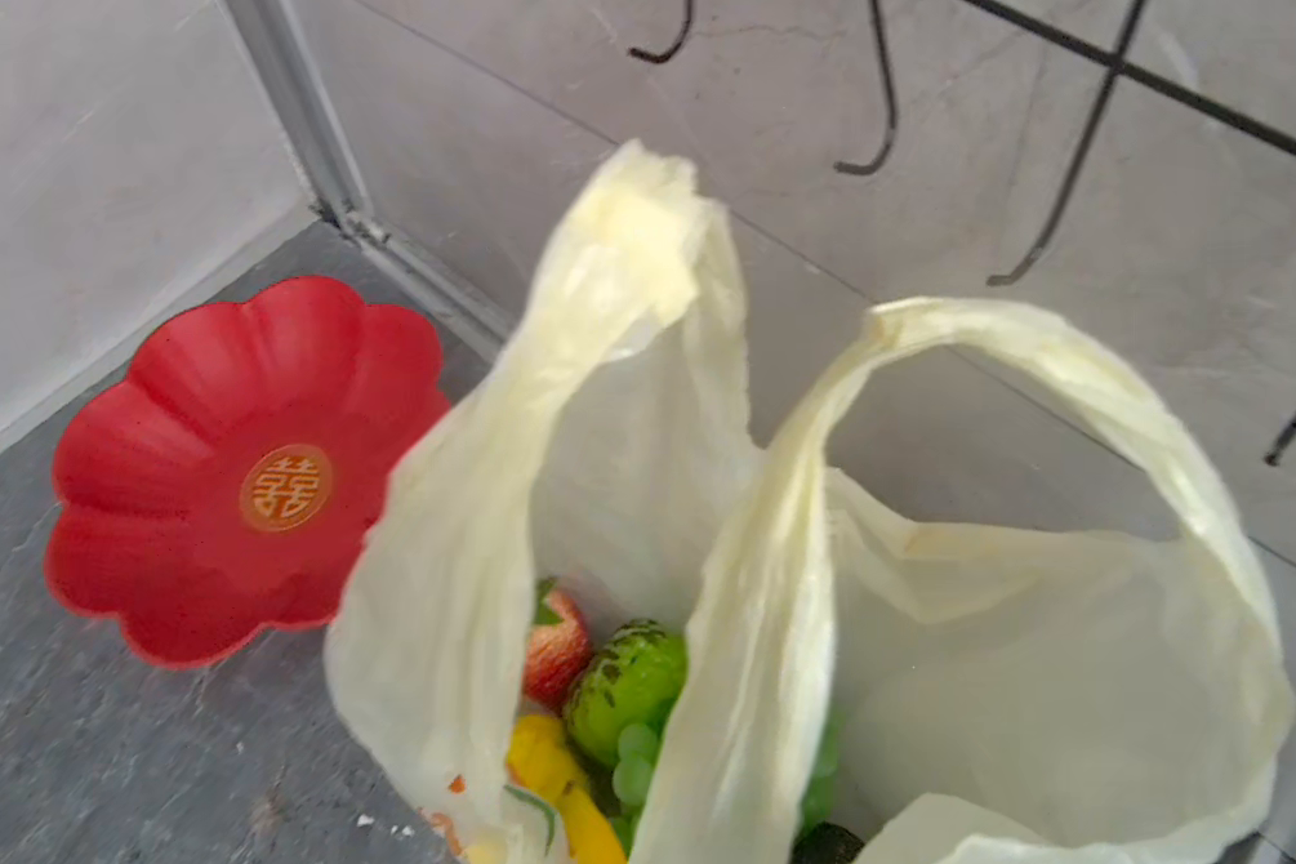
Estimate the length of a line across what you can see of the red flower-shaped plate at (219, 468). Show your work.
Actual size ≈ 24.8 cm
Edge pixels: (131, 648), (332, 279)
Size in the image = √((332 - 131)² + (648 - 279)²) = 420 px
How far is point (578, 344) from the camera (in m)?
0.117
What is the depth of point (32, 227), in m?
0.589
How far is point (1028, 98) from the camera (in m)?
0.264
